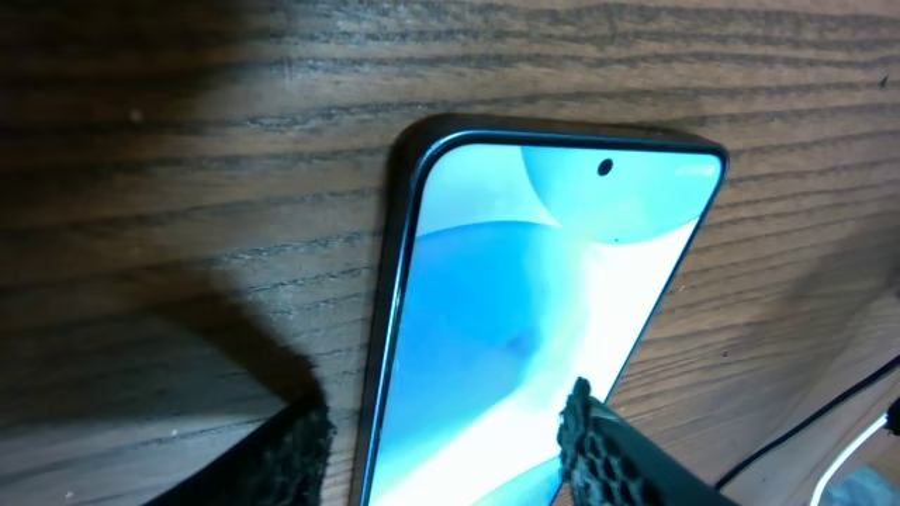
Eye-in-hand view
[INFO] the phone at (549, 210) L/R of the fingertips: Right.
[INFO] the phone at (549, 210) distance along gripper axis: 7 millimetres.
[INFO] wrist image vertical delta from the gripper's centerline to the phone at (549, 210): Up: 43 millimetres.
